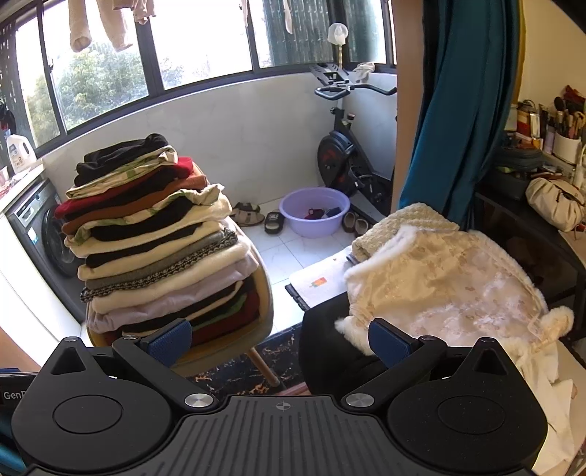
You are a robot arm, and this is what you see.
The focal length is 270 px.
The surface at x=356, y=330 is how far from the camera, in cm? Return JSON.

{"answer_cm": 54.5}

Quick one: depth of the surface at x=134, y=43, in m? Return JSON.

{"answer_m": 1.185}

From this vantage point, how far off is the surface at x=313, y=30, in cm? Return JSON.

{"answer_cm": 151.6}

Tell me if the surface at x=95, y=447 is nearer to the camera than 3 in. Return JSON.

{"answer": true}

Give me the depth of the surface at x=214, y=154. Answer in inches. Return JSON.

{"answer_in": 68.8}

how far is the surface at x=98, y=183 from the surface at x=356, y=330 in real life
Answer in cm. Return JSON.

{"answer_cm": 68.8}

